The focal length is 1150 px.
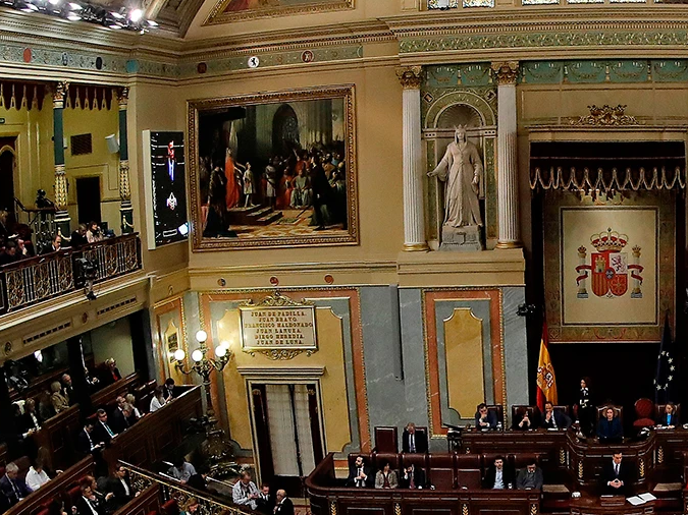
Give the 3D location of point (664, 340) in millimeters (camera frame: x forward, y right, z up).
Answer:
(20584, 5847, -1501)

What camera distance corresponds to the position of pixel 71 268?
773 inches

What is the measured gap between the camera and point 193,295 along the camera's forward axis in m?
22.8

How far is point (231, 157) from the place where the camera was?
74.4 feet

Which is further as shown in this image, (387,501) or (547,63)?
(547,63)

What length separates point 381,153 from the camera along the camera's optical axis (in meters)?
21.4

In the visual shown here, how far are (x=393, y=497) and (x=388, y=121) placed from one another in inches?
286

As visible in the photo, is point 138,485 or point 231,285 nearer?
point 138,485

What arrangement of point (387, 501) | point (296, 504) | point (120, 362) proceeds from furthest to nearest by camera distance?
1. point (120, 362)
2. point (296, 504)
3. point (387, 501)

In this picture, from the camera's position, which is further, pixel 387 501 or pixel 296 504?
pixel 296 504

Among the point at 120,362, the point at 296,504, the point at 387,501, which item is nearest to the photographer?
the point at 387,501

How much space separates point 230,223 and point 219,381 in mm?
2973

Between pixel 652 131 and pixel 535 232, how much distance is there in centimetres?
278

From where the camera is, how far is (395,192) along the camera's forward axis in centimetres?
2137

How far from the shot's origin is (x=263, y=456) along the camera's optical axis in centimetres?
2235

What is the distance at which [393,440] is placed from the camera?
2030 cm

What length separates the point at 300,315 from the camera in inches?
865

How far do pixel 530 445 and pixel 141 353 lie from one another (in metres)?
7.51

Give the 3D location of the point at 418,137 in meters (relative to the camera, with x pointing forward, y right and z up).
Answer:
(20.99, 1.37, 2.13)

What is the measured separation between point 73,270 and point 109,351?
4.77 metres

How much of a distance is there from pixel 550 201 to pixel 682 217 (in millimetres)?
2415

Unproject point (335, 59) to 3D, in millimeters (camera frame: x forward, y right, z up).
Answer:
(21491, -58, 3526)

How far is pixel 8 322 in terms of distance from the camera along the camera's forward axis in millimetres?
17504
